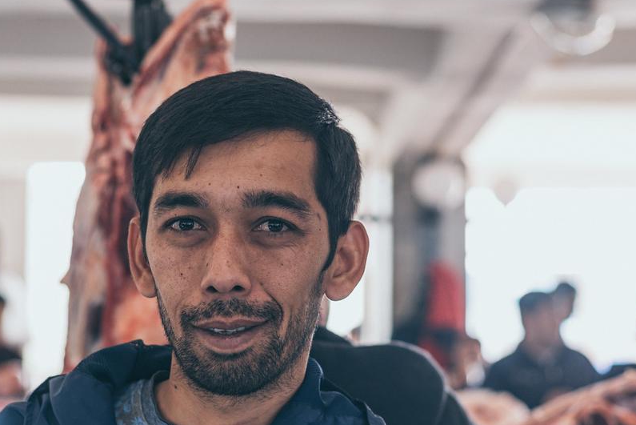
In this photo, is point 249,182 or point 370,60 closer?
point 249,182

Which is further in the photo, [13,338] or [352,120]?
[13,338]

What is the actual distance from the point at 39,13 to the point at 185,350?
5.39m

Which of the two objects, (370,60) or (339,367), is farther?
(370,60)

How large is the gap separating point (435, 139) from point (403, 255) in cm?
109

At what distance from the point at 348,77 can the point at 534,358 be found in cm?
236

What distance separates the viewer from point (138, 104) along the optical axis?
86.1 inches

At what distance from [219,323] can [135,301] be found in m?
0.95

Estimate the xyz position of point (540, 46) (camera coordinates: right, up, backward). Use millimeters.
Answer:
(1107, 831, -6256)

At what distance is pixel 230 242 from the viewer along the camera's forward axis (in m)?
1.19

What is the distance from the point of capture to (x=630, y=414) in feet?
7.87

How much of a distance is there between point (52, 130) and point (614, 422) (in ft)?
28.3

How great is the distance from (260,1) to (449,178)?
4.08 metres

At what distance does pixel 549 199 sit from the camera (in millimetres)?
13272

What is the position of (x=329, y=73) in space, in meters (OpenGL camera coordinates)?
(0.07, 0.84, -7.45)

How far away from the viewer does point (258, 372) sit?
1207 mm

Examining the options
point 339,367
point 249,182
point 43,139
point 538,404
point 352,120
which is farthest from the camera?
point 43,139

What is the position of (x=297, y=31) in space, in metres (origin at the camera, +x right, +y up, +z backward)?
(-0.12, 1.06, -7.23)

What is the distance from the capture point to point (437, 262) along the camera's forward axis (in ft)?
30.5

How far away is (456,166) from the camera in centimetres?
922

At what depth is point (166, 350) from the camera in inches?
55.6

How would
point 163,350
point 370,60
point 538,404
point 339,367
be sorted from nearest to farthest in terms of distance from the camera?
1. point 163,350
2. point 339,367
3. point 538,404
4. point 370,60

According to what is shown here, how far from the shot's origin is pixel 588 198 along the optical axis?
13291 mm
